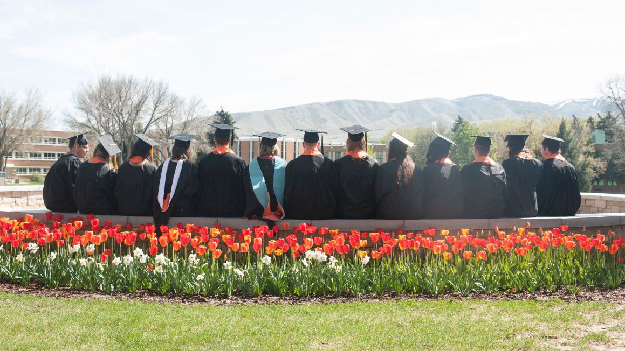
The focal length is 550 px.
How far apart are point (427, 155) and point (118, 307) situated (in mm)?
5135

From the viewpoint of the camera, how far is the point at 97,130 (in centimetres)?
4808

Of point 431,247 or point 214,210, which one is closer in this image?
point 431,247

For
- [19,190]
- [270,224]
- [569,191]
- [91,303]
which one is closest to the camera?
[91,303]

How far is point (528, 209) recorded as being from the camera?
8.64 metres

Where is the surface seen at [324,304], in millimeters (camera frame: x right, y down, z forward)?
(123, 1343, 5704)

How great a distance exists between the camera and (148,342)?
446 centimetres

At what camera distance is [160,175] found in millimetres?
8257

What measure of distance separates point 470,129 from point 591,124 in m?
14.8

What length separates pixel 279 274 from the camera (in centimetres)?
605

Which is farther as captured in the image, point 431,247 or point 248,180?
point 248,180

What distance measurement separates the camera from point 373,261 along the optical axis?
22.7 ft

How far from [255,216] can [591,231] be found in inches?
199

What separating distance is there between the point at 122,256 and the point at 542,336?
201 inches

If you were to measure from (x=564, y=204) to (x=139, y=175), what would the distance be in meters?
7.03

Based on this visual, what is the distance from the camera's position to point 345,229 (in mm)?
7720

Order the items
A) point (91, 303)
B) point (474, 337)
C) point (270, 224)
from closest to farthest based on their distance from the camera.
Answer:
point (474, 337)
point (91, 303)
point (270, 224)

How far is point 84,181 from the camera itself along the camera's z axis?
29.0 ft

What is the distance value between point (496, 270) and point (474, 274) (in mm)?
269

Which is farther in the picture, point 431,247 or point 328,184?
point 328,184

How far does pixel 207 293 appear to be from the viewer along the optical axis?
5.95 m

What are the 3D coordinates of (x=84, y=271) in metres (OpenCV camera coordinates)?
(-2.58, 1.09, 6.25)

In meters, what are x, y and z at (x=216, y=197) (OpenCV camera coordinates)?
(-1.48, 0.34, 8.51)
